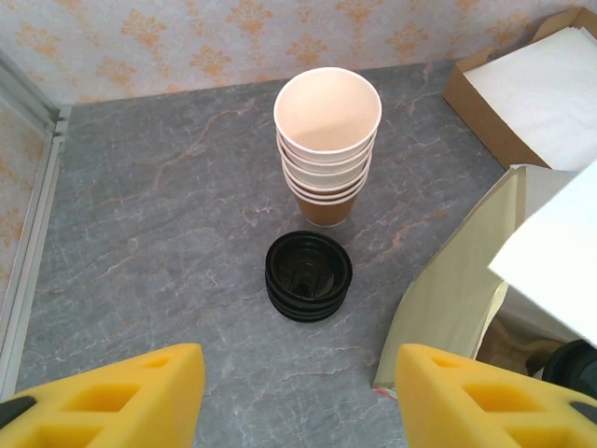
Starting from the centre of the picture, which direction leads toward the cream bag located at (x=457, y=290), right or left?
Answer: right
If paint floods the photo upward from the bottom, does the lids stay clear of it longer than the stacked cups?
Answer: no
